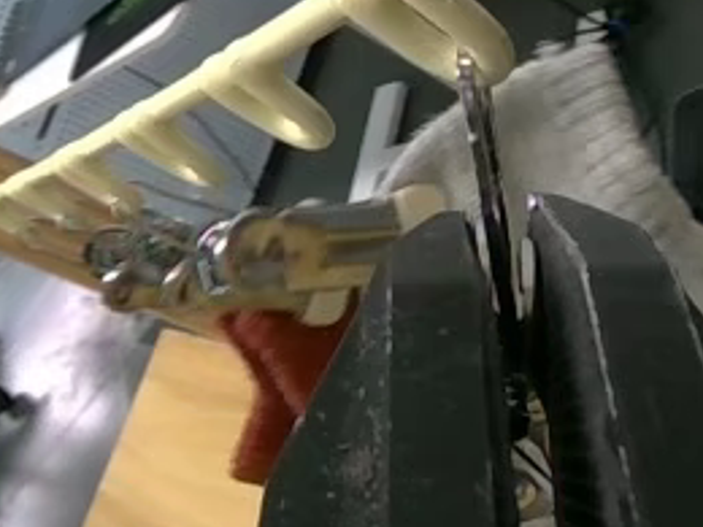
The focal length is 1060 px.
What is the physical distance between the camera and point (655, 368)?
0.072 meters

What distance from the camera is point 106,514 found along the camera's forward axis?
0.705m

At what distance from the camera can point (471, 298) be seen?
8.1cm

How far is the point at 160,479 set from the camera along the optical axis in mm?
672

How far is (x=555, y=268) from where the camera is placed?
0.286 ft

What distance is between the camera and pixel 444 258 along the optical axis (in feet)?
0.283

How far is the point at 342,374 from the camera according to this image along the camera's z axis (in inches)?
3.12

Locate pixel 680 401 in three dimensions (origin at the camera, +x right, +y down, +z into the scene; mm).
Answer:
(21, 9, 69)

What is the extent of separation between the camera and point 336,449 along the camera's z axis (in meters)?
0.072

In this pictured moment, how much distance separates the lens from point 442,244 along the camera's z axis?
0.291ft
